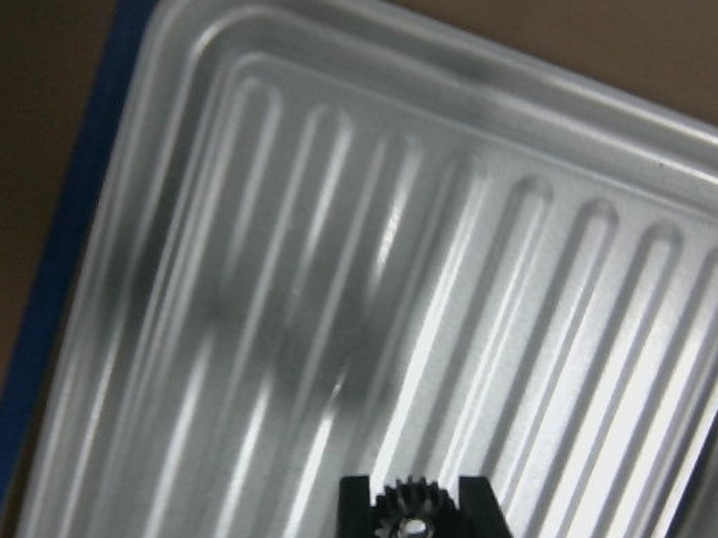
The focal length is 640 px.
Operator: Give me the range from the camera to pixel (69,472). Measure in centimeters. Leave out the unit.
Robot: 18.6
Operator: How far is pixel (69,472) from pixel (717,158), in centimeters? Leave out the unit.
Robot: 20.8
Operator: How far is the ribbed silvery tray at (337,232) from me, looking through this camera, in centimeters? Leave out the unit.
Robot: 18.2
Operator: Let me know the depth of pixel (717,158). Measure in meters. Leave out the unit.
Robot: 0.181
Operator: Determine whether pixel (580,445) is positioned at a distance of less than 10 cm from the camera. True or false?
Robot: False
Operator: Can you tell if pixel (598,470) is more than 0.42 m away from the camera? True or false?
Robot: False
